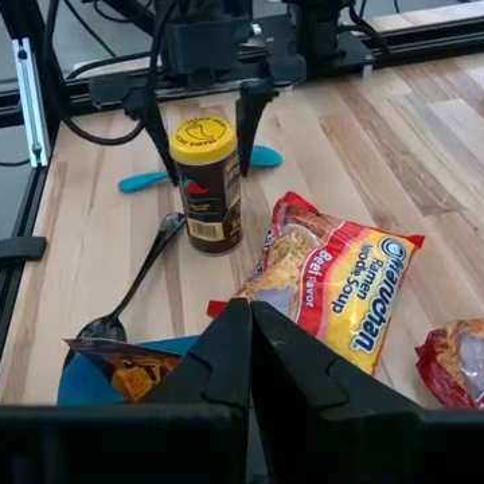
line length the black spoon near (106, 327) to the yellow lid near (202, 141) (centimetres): 15.1
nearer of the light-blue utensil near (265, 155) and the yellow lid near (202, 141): yellow lid
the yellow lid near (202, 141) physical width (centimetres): 4.8
